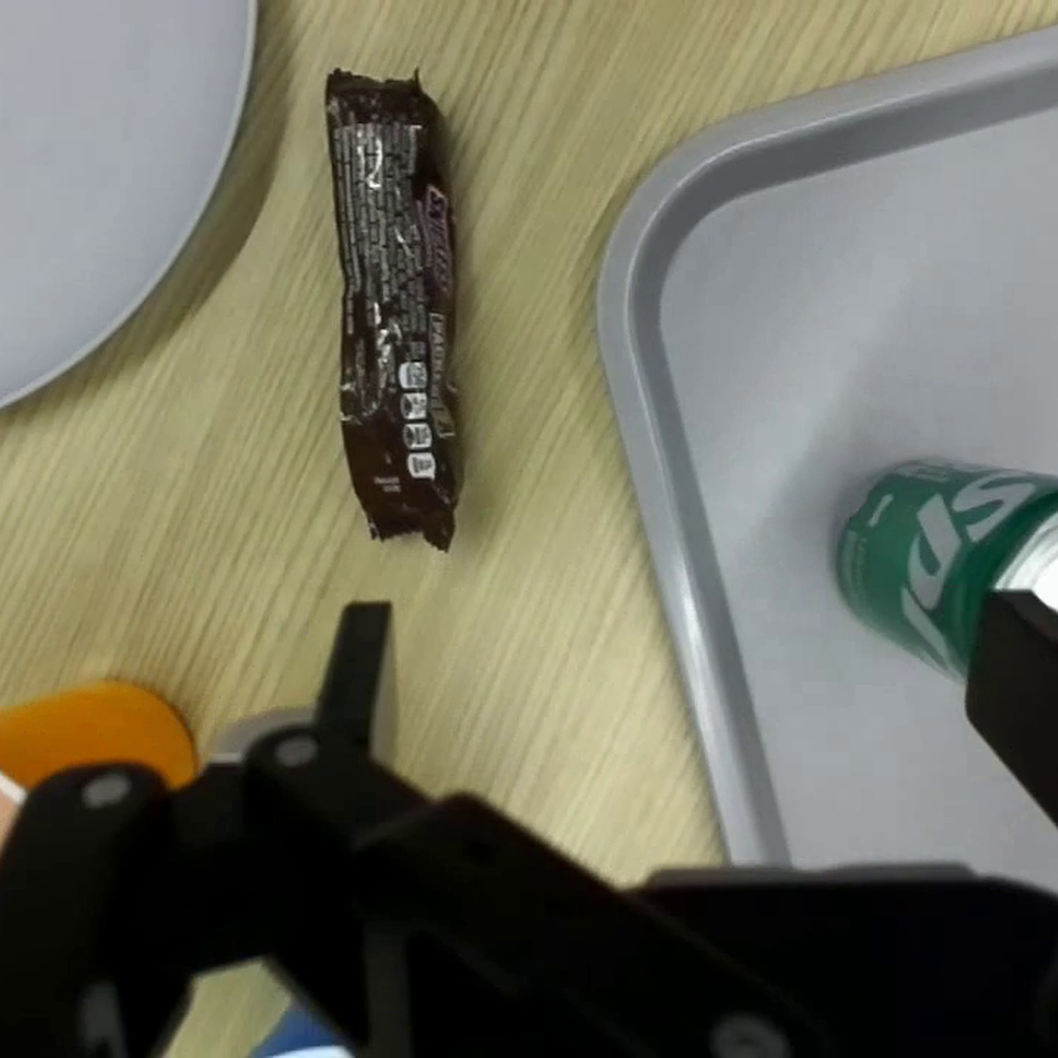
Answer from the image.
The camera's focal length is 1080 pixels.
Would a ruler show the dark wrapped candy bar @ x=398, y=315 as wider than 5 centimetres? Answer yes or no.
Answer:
no
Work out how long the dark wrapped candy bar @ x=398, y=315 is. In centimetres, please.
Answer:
12.8 centimetres
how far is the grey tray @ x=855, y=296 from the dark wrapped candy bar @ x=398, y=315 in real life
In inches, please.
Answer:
5.5 inches
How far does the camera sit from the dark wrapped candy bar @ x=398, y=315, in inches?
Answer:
11.9 inches
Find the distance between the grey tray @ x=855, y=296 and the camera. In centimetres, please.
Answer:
32.7 centimetres
